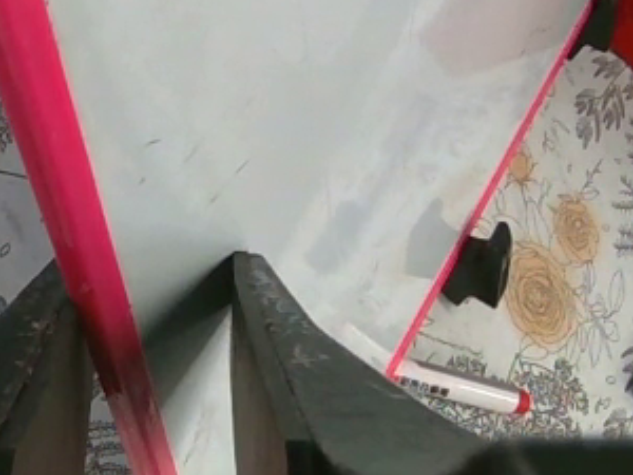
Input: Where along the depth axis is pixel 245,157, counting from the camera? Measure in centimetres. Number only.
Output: 13.7
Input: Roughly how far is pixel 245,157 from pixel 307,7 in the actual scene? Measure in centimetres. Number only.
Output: 2.5
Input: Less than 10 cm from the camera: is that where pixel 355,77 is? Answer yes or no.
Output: No.
